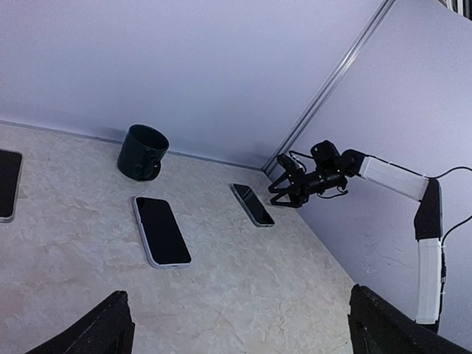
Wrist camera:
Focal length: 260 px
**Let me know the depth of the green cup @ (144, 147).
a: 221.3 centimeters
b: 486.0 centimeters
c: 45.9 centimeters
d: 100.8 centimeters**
c

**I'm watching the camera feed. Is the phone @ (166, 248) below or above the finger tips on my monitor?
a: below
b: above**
b

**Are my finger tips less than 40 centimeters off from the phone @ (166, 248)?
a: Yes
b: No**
a

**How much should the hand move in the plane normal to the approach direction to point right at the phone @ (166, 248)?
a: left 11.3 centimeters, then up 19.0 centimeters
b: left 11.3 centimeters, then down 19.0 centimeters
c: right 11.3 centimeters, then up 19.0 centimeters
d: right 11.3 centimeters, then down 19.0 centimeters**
b

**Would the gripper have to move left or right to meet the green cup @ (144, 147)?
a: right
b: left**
b

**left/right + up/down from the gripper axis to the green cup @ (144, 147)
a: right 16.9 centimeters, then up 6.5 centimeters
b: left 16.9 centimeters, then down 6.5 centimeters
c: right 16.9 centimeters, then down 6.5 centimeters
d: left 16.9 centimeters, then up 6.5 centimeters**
b

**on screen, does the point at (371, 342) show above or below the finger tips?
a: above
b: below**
b

